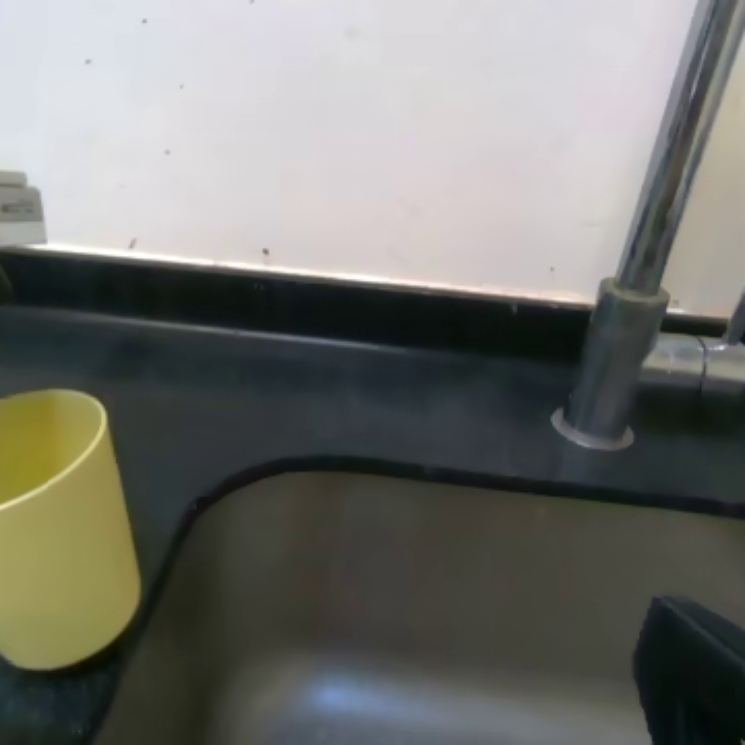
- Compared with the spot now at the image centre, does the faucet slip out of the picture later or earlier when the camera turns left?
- Earlier.
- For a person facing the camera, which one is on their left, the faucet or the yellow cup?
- The faucet.
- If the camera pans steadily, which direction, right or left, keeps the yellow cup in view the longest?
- Left.
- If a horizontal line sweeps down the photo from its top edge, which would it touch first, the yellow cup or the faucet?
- The faucet.
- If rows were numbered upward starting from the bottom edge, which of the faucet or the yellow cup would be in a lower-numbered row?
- The yellow cup.
